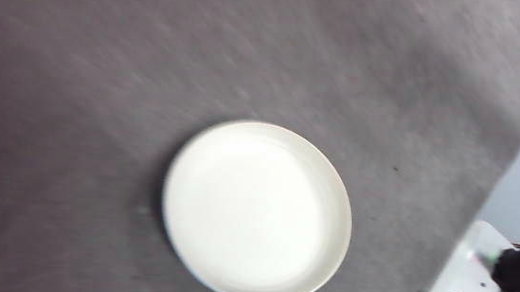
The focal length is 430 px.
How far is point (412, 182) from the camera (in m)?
0.573
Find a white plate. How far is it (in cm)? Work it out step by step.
Location: (256, 201)
Edges: (163, 212), (350, 212)
Span in pixels = 350 - 163 = 187 px
Real span ~ 21.1 cm
Depth = focal length * real span / span in pixels = 430 * 21.1 / 187 = 48.5 cm
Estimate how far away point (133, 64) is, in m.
0.485
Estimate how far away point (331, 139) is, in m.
0.549
